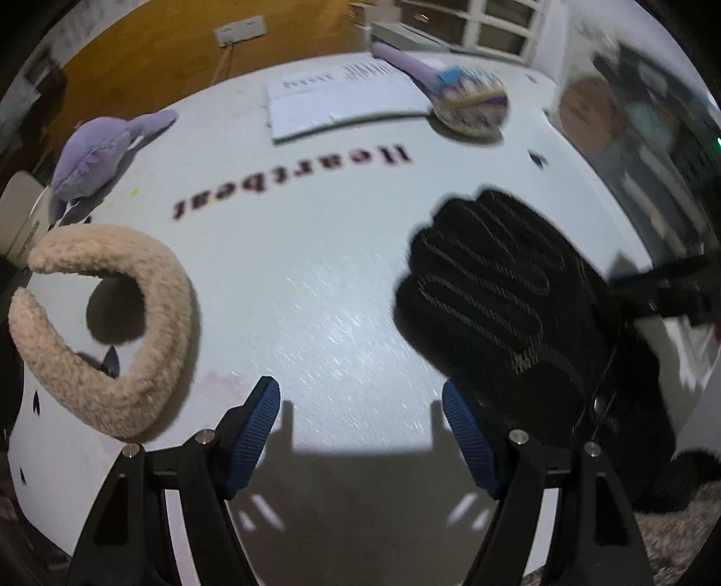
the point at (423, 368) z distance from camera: 5.7 inches
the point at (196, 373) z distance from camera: 5.7 inches
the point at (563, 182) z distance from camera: 7.8 inches
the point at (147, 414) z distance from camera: 4.6 inches
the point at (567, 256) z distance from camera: 5.2 inches
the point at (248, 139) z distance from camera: 8.9 inches
